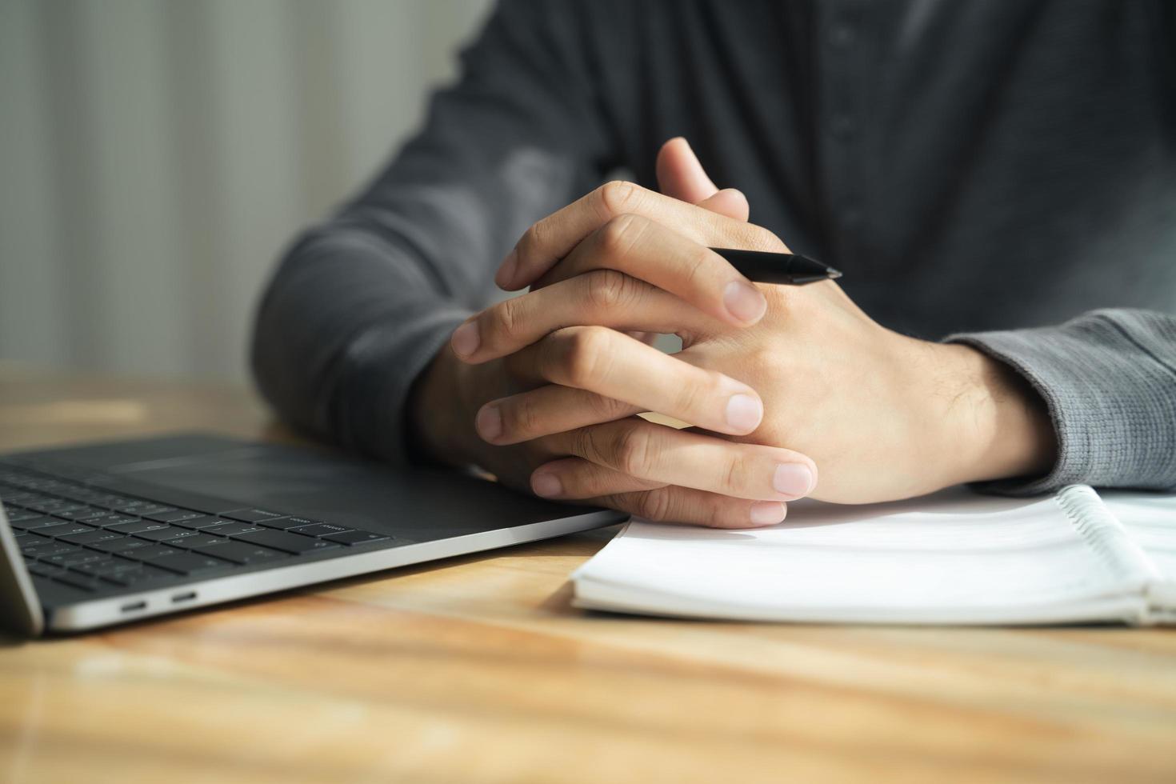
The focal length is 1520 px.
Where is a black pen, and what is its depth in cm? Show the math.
Location: (778, 267)
Opposite edges: (712, 250), (840, 277)
Size in the image = √((840 - 712)² + (277 - 250)²) = 131 px
Real size ≈ 3.9 cm
Depth = focal length × real size / size in the image = 1520 × 3.9 / 131 = 45.3 cm
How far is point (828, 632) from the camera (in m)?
0.400
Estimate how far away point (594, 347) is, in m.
0.462
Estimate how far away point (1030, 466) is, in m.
0.514
